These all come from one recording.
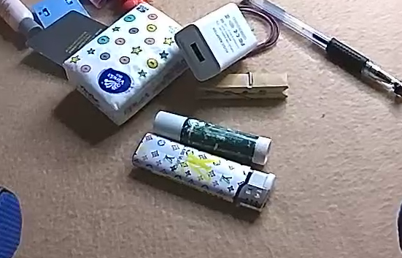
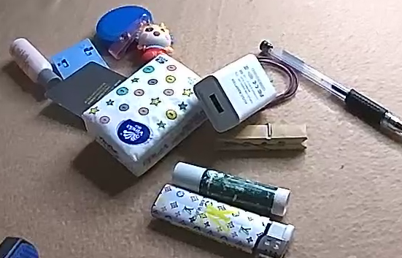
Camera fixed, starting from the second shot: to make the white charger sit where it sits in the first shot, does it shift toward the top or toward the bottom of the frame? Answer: toward the top
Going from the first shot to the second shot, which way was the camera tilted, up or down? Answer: up
